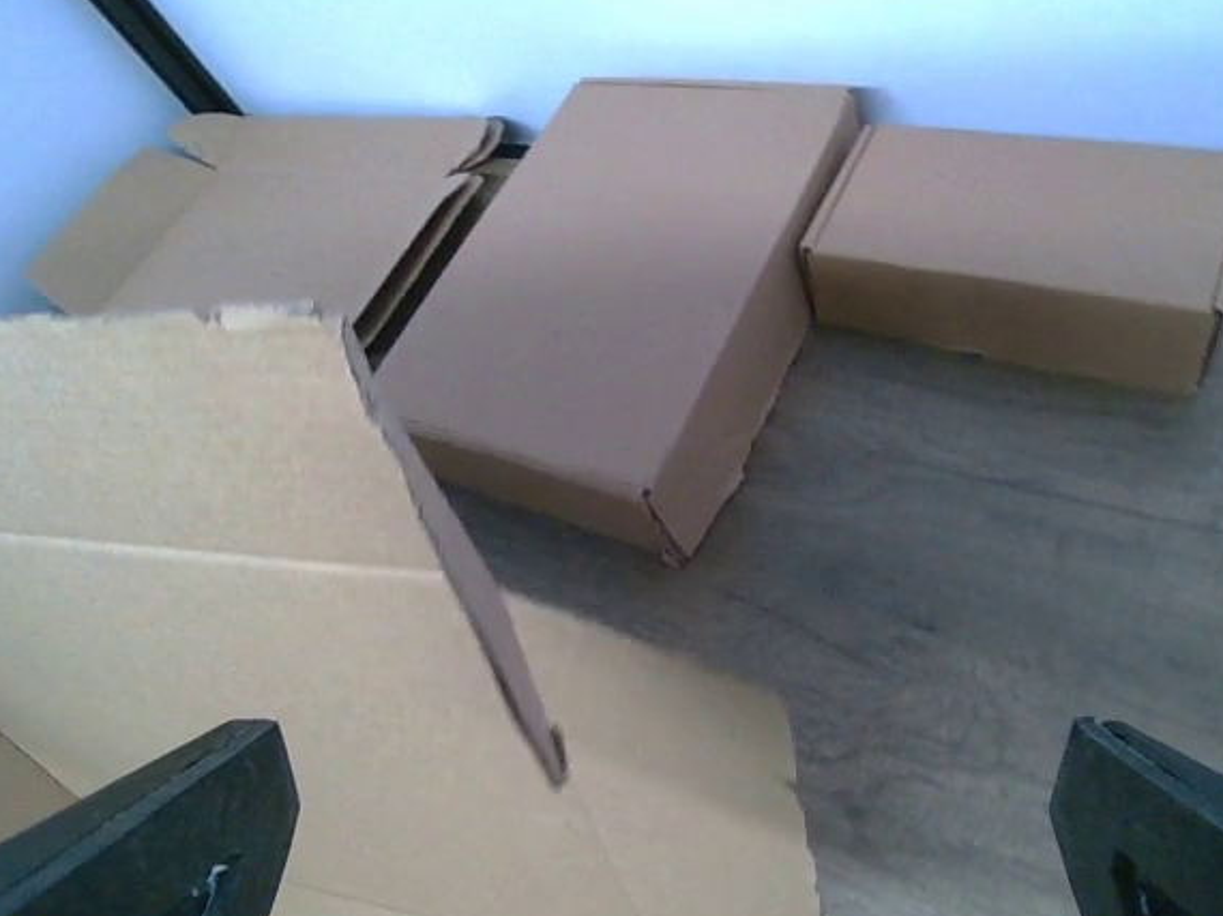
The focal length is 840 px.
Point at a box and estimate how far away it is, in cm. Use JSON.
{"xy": [1054, 254], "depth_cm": 36.5}
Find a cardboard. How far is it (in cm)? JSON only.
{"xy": [219, 537], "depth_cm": 16.8}
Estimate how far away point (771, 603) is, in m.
0.378
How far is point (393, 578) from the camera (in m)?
0.158
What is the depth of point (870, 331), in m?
0.437
